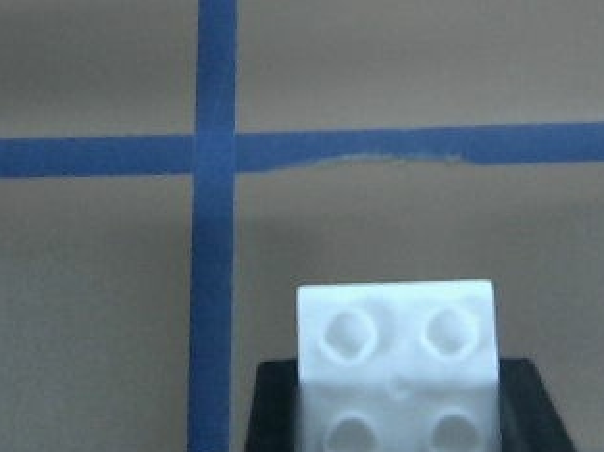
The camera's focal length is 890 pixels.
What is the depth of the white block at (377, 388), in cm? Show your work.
True size ≈ 3.1 cm
Opposite edges: (301, 390), (497, 385)
Size in pixels = √((497 − 301)² + (390 − 385)²) = 196 px
Distance from the camera = focal length × true size / size in pixels = 890 × 3.1 / 196 = 14.1 cm
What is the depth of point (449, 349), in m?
0.141
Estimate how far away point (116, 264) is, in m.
0.213
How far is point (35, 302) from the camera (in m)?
0.211
